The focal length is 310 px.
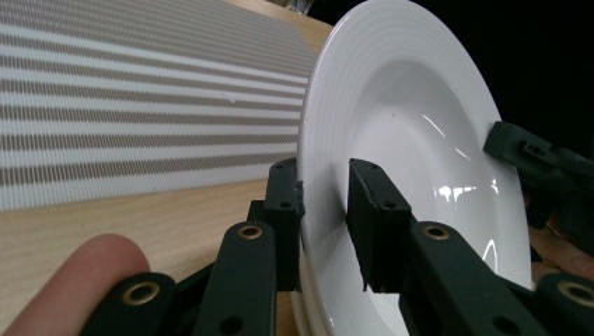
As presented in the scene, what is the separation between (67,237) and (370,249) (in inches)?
6.18

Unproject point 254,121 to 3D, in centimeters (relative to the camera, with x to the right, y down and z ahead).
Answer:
(-4.2, -4.6, 29.7)

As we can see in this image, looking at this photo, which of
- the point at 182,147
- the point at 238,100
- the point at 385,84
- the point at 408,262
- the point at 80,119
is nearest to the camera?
the point at 408,262

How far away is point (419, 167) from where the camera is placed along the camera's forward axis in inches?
7.69

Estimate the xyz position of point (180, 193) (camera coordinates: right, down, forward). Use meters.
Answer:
(-0.079, 0.017, 0.205)

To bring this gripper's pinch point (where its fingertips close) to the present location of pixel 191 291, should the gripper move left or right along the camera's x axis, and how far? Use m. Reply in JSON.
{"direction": "left", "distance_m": 0.031}

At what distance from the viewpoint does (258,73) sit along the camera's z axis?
0.353 metres

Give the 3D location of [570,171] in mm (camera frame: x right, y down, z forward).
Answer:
(179, 2, 198)

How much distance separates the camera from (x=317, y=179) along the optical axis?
93 millimetres

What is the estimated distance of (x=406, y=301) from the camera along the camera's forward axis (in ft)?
0.240

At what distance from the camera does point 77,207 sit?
165 millimetres

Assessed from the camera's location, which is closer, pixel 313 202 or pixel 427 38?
pixel 313 202

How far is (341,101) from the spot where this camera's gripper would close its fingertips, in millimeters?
34

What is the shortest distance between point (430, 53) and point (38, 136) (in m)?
0.237

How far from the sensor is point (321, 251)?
3.45 inches

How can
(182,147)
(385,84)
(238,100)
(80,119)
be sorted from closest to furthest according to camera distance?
(385,84) → (80,119) → (182,147) → (238,100)

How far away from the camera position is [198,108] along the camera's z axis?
0.263m

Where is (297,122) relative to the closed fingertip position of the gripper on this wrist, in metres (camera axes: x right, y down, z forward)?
(-0.009, -0.058, 0.223)

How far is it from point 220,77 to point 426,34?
201 millimetres

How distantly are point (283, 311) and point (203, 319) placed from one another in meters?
0.161

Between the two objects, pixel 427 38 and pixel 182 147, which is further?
pixel 182 147

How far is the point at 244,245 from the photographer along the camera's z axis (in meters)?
0.065

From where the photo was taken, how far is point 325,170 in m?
0.097

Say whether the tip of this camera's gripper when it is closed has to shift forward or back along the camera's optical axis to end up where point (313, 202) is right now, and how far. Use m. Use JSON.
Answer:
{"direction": "back", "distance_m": 0.024}

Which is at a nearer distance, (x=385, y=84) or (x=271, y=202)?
(x=271, y=202)

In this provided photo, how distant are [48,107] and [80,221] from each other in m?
0.083
